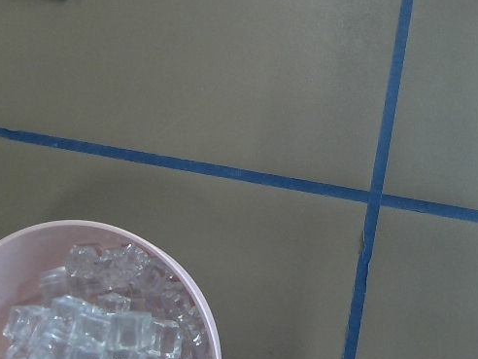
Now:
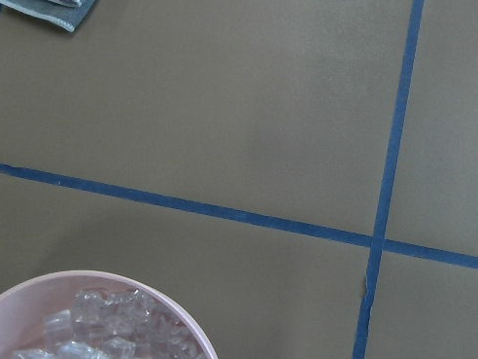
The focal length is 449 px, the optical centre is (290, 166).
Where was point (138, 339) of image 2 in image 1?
[133, 294]
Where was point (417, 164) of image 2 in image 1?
[415, 117]
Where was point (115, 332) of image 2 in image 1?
[110, 287]
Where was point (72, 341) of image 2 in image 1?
[67, 296]
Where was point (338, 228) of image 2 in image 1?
[334, 183]
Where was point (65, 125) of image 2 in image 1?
[60, 88]
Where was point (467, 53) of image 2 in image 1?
[467, 1]
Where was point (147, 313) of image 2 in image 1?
[140, 267]
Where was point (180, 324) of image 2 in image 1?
[174, 279]
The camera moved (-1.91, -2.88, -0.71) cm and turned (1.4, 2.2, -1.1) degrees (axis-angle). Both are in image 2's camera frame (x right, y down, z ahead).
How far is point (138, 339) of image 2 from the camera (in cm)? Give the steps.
In image 1: (133, 294)
Lens distortion: small
Corrected for the turn = (133, 294) rotated by (-1.4, -2.2, 1.1) degrees = (110, 305)
Disparity in y = 305 − 339 = -34 px
Pixels from centre = 305 − 166 = 139 px
Depth = (focal length × move down − pixels from centre × move ahead) / disparity = (449 × (-2.88) − 139 × (-0.71)) / (-34) = (-1293.12 − (-98.69)) / (-34) = -1194.43 / (-34) = 35.1 cm
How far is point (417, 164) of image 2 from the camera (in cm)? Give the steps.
In image 1: (415, 117)
Lens distortion: small
Corrected for the turn = (415, 117) rotated by (-1.4, -2.2, 1.1) degrees = (397, 131)
Disparity in y = 131 − 164 = -33 px
Pixels from centre = 131 − 166 = -35 px
Depth = (focal length × move down − pixels from centre × move ahead) / disparity = (449 × (-2.88) − (-35) × (-0.71)) / (-33) = (-1293.12 − 24.85) / (-33) = -1317.97 / (-33) = 39.9 cm
